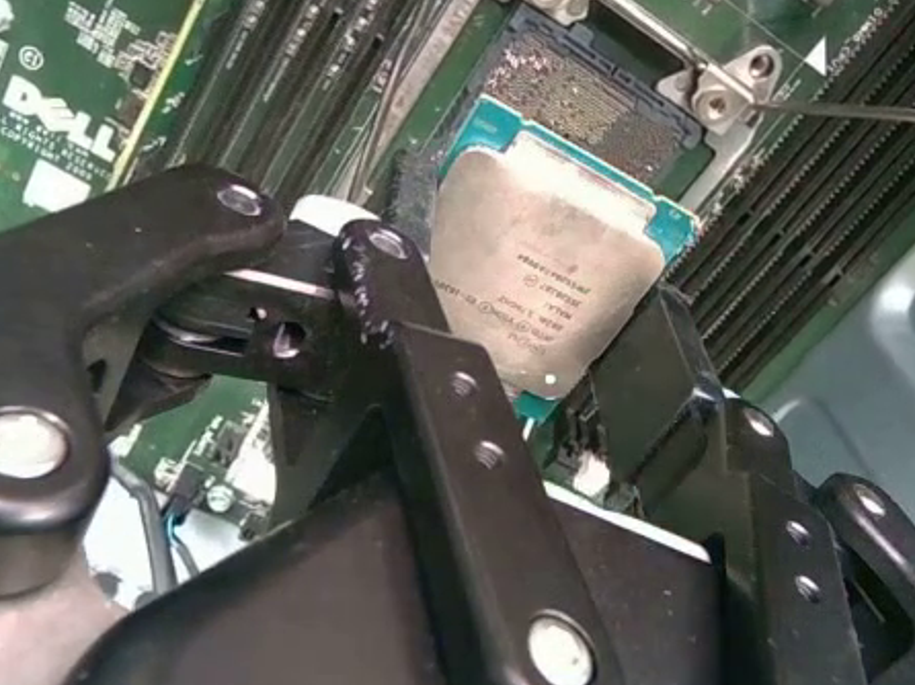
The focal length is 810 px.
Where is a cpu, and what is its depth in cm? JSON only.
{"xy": [544, 267], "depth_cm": 14.4}
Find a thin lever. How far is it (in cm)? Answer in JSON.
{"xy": [911, 115], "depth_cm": 18.7}
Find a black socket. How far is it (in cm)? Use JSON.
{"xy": [593, 89], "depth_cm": 18.4}
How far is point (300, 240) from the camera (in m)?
0.113
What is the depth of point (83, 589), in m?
0.061
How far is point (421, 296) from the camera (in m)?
0.105
